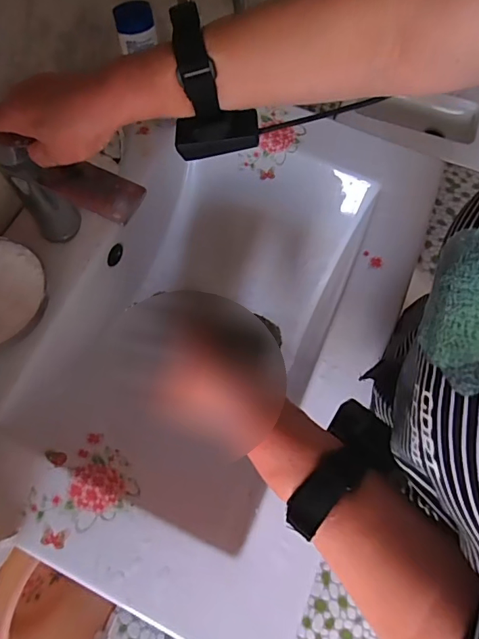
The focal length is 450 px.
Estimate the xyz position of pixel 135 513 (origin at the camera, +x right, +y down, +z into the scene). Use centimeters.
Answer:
(-9.8, 17.7, 46.3)

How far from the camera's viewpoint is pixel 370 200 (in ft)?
1.92

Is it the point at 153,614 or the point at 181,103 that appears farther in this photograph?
the point at 153,614

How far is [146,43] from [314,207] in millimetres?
307

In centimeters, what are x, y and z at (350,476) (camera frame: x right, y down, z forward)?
(7.8, 10.5, 34.0)

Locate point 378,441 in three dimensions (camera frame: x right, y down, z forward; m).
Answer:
(0.107, 0.090, 0.372)

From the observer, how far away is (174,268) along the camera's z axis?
670mm

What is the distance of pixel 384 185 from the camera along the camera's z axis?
0.58 m

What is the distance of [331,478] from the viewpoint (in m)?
0.34

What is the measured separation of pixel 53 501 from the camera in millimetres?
462

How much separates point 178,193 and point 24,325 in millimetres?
288

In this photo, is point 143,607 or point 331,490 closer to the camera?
point 331,490

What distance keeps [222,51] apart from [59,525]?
0.44 m

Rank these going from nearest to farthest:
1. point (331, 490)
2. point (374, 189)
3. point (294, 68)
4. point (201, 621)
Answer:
point (294, 68) → point (331, 490) → point (201, 621) → point (374, 189)

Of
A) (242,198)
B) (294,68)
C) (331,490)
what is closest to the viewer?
(294,68)

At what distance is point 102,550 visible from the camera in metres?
0.45

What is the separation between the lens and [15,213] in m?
0.52

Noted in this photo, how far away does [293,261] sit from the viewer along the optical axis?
0.66 m

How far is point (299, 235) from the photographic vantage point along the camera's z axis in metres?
0.65

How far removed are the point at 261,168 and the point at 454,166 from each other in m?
1.29

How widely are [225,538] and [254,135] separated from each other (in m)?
0.37

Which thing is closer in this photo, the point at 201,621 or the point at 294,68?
the point at 294,68

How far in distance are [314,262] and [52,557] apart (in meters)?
0.46
